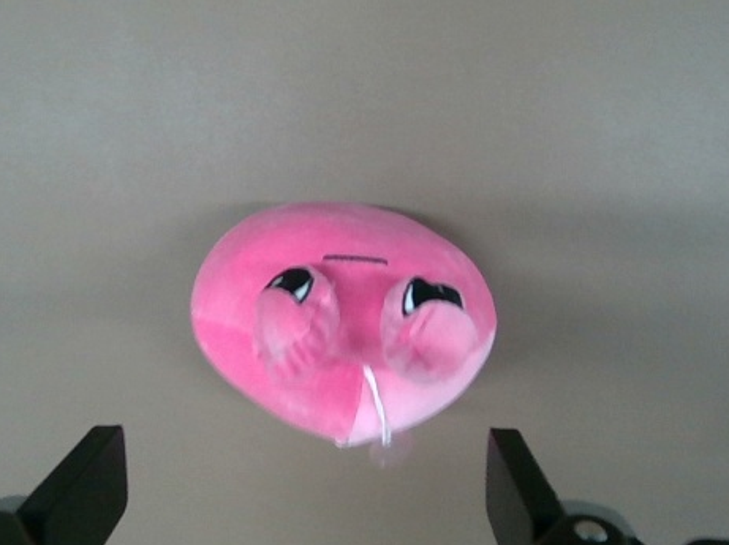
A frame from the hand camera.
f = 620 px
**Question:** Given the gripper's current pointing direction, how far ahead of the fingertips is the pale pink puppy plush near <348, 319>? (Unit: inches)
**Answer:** 5.9 inches or so.

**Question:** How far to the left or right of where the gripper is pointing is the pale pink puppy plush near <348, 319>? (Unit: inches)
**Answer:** It comes to 0.5 inches to the right.

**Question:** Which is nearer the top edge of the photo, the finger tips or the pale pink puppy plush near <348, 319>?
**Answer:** The pale pink puppy plush near <348, 319> is nearer the top of the photo than the finger tips.

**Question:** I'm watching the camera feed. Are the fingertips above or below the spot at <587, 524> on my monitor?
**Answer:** In the frame, the fingertips are above the spot at <587, 524>.

